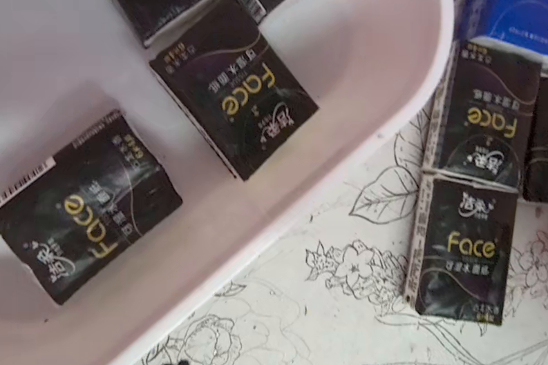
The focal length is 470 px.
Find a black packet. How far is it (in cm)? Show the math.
Position in the image: (99, 194)
Edges: (47, 158), (123, 251)
Size in pixels = sqrt((123 - 47)^2 + (251 - 158)^2) = 120 px
True size: about 4.5 cm
Distance = focal length * true size / size in pixels = 470 * 4.5 / 120 = 17.6 cm
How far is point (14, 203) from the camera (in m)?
0.178
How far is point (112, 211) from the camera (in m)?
0.187
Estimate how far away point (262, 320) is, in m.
0.225
